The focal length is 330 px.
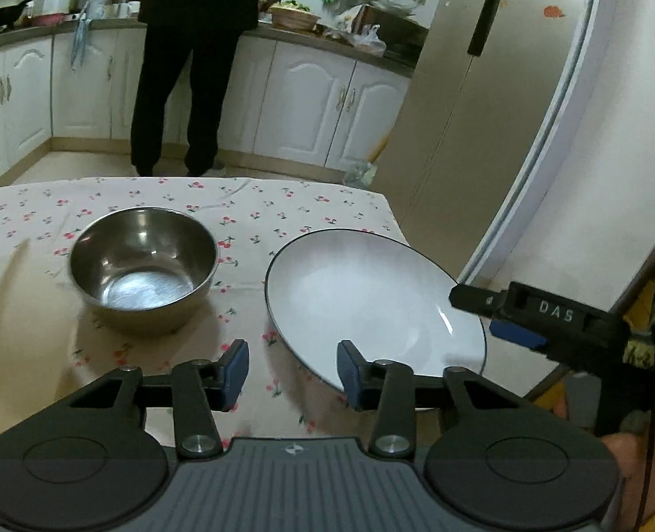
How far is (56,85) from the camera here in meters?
1.11

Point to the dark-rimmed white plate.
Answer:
(374, 297)

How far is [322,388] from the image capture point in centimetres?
22.1

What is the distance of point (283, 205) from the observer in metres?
0.39

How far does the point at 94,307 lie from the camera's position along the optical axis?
174 mm

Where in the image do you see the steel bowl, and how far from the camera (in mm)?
(144, 269), 249 mm

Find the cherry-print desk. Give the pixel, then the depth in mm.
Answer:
(272, 208), 381 mm

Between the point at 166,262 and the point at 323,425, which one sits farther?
the point at 166,262

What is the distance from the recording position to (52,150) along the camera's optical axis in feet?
4.35

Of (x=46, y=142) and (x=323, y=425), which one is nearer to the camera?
(x=323, y=425)

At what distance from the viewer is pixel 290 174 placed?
1757 mm

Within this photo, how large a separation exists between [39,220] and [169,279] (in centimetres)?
17.9

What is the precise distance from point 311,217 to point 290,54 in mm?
1401

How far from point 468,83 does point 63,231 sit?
94.1cm

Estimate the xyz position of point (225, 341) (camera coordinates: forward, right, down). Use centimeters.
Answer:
(22.6, -7.2, 5.4)

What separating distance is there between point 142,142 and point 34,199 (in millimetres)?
1194

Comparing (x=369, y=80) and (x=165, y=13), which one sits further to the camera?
(x=369, y=80)

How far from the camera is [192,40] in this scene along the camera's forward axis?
106.0 cm

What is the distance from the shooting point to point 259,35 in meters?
1.29

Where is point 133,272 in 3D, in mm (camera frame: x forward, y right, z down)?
(243, -159, 4)
